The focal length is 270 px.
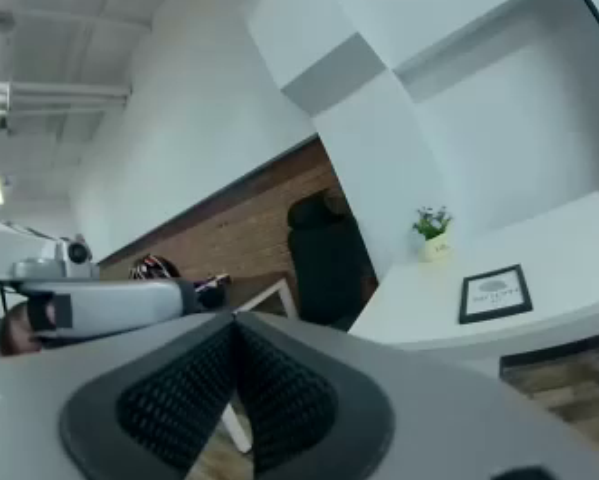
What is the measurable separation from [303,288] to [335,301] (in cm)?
22.2

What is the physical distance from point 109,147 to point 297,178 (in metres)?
2.508

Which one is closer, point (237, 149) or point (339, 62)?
point (339, 62)

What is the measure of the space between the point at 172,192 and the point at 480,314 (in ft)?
7.009

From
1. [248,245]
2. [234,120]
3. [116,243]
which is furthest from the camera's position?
[116,243]

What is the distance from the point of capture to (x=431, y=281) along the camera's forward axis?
821 millimetres

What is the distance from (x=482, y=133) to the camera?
1.002 m

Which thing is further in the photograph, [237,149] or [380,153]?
[237,149]

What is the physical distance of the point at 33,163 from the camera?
105.98 inches

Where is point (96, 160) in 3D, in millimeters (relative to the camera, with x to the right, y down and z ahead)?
(-2664, -974, 2882)

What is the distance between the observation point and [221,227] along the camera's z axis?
80.62 inches

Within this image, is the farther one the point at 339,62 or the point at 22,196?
the point at 22,196

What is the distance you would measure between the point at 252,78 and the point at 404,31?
849 mm

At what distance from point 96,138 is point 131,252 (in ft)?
5.260

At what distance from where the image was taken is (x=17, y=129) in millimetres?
1954

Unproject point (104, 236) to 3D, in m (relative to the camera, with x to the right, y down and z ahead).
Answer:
(-2.753, 0.050, 3.310)

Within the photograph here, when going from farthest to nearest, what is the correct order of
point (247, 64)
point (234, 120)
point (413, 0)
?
point (234, 120) > point (247, 64) > point (413, 0)

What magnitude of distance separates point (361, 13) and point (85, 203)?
454.0 cm

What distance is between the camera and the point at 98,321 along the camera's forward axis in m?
0.130

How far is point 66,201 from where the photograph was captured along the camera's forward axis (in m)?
3.769

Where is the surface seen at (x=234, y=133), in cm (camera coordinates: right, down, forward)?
(-38.6, -64.6, 154.0)

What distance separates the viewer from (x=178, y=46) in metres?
1.573

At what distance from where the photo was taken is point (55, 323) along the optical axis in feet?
0.411
